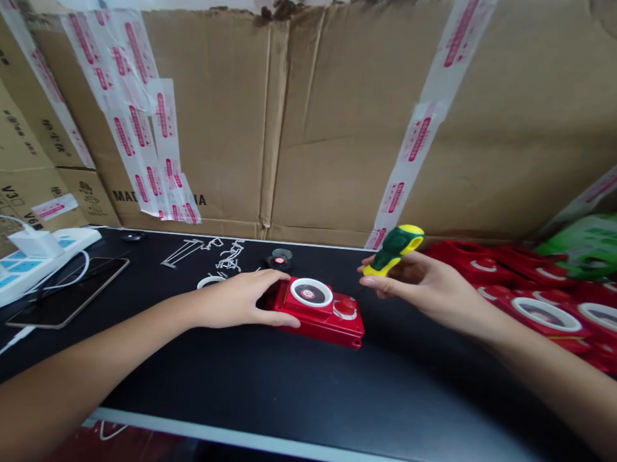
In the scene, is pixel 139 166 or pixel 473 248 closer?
pixel 139 166

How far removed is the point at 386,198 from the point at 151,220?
1.777 feet

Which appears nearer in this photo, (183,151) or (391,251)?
(391,251)

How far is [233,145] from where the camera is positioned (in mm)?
348

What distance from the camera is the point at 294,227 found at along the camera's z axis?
49.6 centimetres

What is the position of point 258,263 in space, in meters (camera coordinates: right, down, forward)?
(-0.101, 0.087, 0.393)

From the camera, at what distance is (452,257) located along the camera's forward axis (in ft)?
1.67

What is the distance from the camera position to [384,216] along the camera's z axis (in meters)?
0.49

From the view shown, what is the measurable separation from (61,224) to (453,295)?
2.391 ft

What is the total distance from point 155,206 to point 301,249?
14.56 inches

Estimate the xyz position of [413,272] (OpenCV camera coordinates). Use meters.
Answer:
(0.122, 0.067, 0.293)

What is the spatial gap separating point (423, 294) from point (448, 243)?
31.4 centimetres

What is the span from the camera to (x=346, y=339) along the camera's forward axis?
27.6 centimetres

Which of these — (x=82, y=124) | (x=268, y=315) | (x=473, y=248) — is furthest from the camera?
(x=473, y=248)

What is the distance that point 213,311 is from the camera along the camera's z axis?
8.21 inches

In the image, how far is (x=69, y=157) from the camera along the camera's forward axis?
0.29 m

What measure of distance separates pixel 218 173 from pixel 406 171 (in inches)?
14.05

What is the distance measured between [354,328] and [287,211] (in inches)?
12.07

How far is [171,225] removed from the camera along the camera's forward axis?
17.34 inches

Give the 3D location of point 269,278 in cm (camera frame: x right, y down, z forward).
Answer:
(-5.4, 8.6, 26.9)

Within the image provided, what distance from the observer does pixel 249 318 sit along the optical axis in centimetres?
22.2

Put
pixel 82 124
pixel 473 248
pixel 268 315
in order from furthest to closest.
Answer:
1. pixel 473 248
2. pixel 82 124
3. pixel 268 315

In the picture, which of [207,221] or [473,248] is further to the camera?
[473,248]
